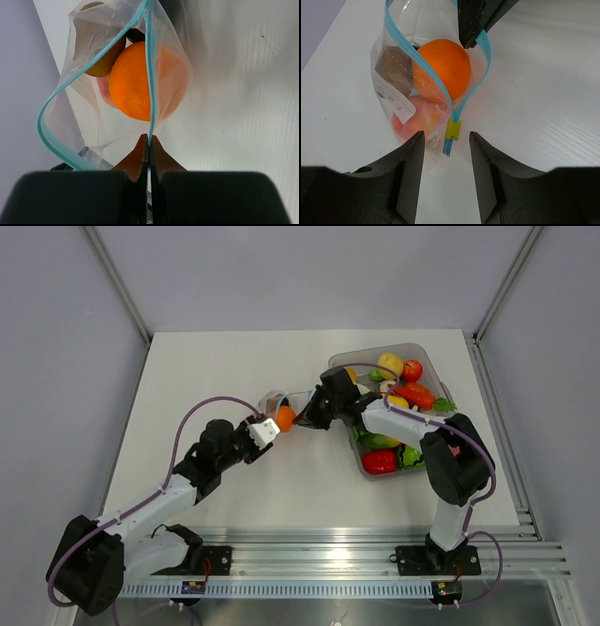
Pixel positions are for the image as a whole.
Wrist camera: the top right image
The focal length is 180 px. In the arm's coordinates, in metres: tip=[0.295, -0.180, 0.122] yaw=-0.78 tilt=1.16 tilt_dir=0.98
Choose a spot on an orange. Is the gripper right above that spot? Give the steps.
Orange: at (441, 70)
Where the gripper would land: (481, 147)
Gap right in the picture ≈ -0.019 m
Gap up in the picture ≈ 0.075 m
Picture right, in the arm's axes = (cos(yaw), sin(yaw)) = (cos(-0.78), sin(-0.78)) = (0.711, -0.703)
Picture up, in the arm's axes = (-sin(yaw), cos(yaw)) = (0.703, 0.711)
Move = gap right × picture right + gap up × picture up = -0.019 × (0.711, -0.703) + 0.075 × (0.703, 0.711) = (0.039, 0.067) m
Target = tip + move = (0.295, -0.180) + (0.039, 0.067) = (0.334, -0.113) m
Distance to move = √(0.039² + 0.067²) = 0.078 m
Lined up (within 0.02 m)? 0.078 ≥ 0.02, so no
